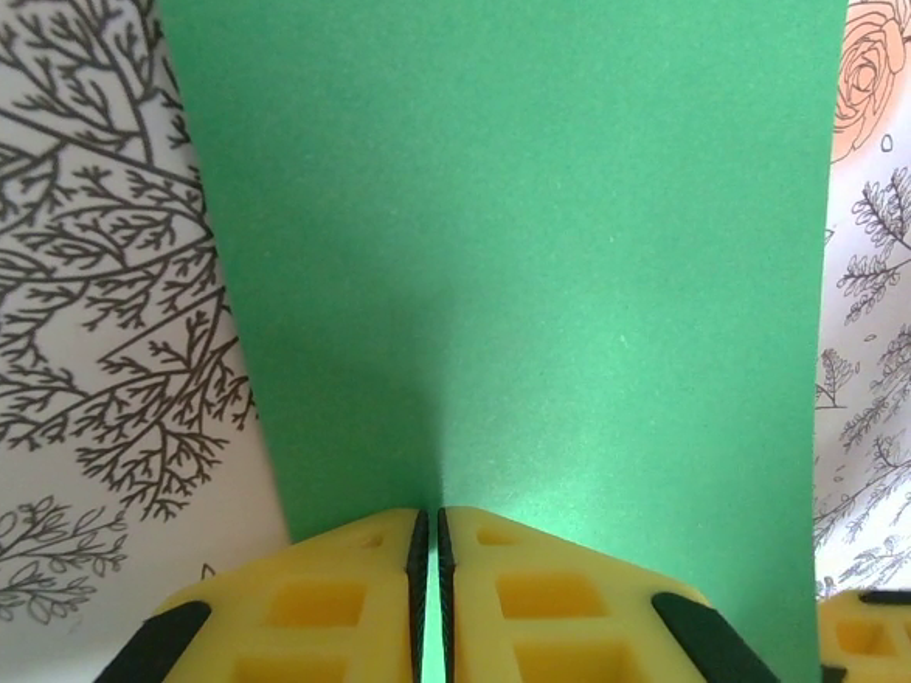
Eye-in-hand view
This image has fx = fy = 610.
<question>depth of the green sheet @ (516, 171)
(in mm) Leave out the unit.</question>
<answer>74</answer>
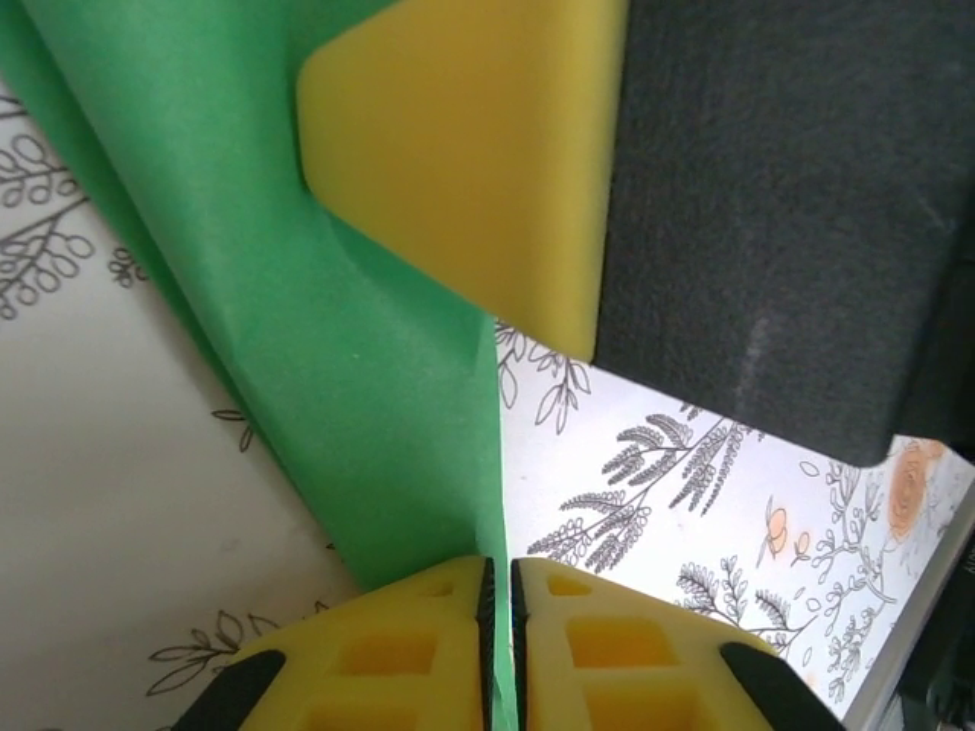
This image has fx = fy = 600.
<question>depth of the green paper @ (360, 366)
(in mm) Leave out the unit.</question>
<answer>79</answer>
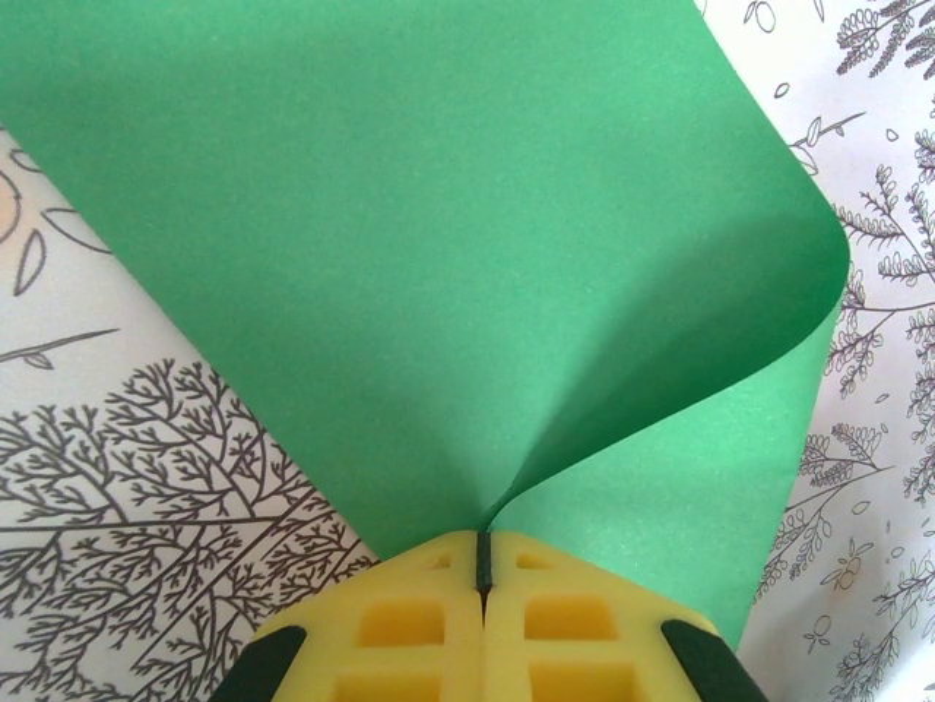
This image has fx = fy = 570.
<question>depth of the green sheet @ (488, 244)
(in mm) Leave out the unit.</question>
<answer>89</answer>
